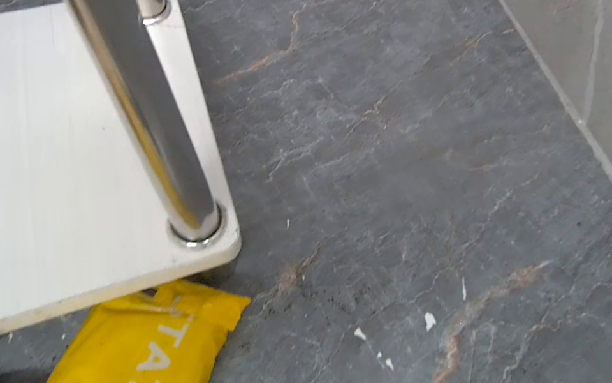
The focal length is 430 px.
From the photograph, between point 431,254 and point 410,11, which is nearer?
point 431,254

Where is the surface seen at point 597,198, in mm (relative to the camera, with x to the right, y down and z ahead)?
(227, 5, 328)

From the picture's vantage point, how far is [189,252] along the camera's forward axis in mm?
225

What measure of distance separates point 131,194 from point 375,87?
0.218 metres

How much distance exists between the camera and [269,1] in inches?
15.99

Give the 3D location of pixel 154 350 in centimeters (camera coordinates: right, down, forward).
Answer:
(-8.0, 7.9, 22.7)

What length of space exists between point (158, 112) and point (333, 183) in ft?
0.626

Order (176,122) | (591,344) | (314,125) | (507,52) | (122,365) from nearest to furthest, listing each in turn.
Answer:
(176,122) → (122,365) → (591,344) → (314,125) → (507,52)

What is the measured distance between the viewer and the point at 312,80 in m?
0.366

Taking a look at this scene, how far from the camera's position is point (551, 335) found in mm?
278

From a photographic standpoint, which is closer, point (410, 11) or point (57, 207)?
point (57, 207)

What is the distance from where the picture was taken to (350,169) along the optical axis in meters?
0.328

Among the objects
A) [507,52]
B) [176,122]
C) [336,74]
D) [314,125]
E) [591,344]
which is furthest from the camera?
[507,52]

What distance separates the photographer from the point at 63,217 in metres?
0.229

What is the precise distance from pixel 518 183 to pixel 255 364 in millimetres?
233

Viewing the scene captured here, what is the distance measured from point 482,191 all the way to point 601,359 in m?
0.129

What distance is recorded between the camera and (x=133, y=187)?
0.240 m

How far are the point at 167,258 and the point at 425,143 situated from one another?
8.57 inches

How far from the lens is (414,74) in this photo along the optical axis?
0.376m

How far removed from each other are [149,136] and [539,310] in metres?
0.269

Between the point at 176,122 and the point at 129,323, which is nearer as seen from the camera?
the point at 176,122

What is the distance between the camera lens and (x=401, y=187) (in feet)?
1.060

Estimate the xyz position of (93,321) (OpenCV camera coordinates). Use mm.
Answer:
(-118, 68, 240)
